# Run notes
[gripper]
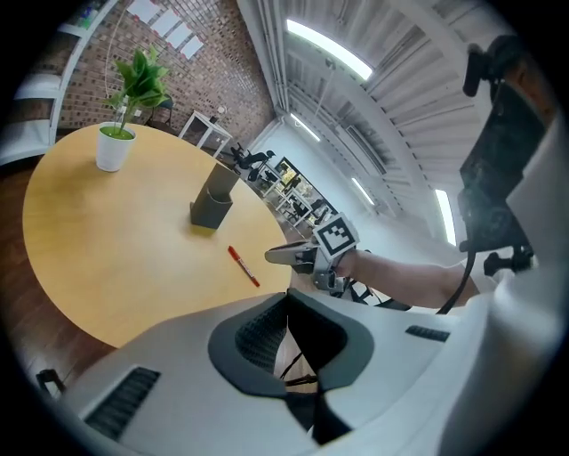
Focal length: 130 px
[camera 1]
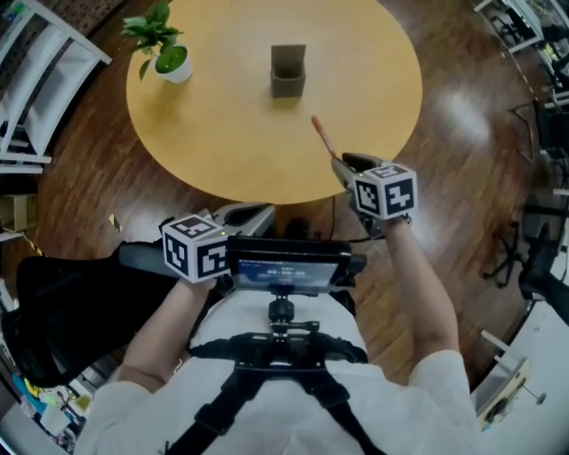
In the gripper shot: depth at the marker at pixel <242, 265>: 34 cm
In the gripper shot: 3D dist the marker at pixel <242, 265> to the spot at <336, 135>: 375 cm
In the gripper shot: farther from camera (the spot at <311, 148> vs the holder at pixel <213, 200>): the spot at <311, 148>
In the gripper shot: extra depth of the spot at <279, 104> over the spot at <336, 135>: 55 cm
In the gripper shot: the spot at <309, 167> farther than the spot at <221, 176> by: 414 cm
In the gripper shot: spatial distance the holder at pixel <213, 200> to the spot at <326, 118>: 349 cm
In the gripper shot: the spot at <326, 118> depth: 253 cm
